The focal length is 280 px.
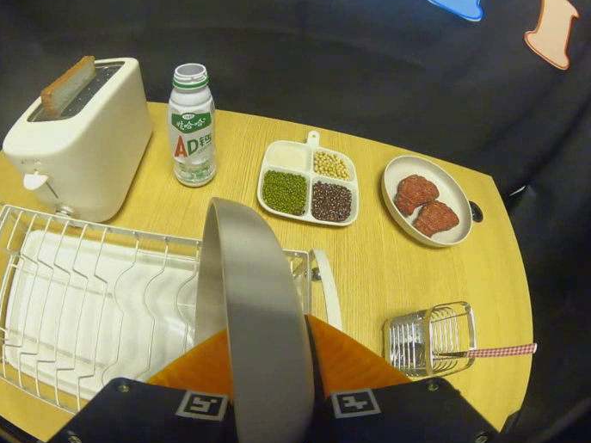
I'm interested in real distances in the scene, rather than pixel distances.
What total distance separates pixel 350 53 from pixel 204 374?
58.3 cm

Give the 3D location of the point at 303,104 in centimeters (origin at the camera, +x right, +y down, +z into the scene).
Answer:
(1.9, -29.2, 56.6)

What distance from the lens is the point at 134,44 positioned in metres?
0.378

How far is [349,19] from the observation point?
1.228ft

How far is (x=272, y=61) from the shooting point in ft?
1.524

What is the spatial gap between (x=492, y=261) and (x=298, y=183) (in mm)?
424

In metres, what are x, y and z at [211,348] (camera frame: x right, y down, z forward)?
(-0.034, 0.061, 0.102)

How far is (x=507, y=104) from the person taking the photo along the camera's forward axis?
0.492 metres

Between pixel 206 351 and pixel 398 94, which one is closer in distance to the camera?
pixel 206 351

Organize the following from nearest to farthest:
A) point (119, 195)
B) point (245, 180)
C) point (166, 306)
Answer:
point (166, 306), point (119, 195), point (245, 180)

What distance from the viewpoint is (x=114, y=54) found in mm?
387

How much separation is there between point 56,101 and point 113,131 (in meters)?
0.091

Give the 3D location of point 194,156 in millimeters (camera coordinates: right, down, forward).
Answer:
(-131, -97, 342)

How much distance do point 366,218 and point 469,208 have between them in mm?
229

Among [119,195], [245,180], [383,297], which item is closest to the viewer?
[119,195]

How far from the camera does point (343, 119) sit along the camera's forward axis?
60.2 cm

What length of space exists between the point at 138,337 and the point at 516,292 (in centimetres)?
65.7

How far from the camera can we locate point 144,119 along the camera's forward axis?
0.369m

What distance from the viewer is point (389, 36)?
0.401 metres

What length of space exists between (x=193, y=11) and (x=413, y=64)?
444mm

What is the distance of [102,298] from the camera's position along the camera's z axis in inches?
10.71

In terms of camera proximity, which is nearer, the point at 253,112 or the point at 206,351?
the point at 206,351

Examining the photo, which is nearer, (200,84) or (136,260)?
(200,84)
